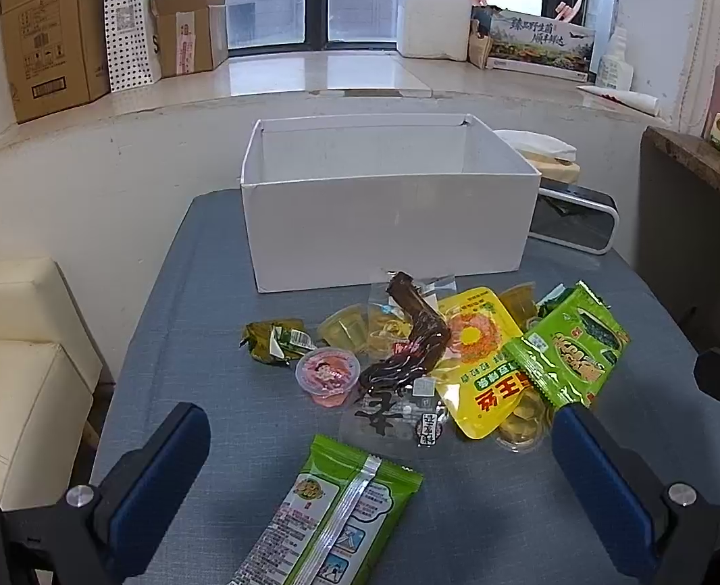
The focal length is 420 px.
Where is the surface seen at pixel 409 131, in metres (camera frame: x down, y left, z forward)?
(-0.215, -0.065, 0.523)

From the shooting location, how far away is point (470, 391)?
0.283 meters

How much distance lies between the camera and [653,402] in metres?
0.296

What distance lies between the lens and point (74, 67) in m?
0.617

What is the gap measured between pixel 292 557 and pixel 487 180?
1.121 feet

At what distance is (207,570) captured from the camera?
0.673ft

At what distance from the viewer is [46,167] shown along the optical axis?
57.4cm

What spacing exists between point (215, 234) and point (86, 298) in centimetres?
50.2

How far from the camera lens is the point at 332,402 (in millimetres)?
299

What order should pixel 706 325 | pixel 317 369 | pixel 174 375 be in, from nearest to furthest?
pixel 317 369 → pixel 174 375 → pixel 706 325

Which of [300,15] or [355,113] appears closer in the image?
[355,113]

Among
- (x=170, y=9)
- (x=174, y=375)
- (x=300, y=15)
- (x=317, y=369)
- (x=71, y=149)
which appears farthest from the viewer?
(x=300, y=15)

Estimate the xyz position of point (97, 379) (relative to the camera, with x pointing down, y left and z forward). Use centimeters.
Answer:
(21.2, 63.7, 84.5)

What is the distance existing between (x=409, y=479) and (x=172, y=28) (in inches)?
37.84

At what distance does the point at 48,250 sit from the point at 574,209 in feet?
3.072

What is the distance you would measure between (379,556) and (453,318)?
0.191m

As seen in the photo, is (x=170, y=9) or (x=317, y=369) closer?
(x=317, y=369)

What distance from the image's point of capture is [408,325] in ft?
1.051

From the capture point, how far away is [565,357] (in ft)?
0.909

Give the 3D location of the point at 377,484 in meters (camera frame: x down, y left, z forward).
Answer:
(0.123, -0.010, 0.247)

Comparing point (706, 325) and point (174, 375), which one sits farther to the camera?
point (706, 325)

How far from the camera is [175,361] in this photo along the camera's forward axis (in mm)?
339

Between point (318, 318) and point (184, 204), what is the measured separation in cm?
43.0
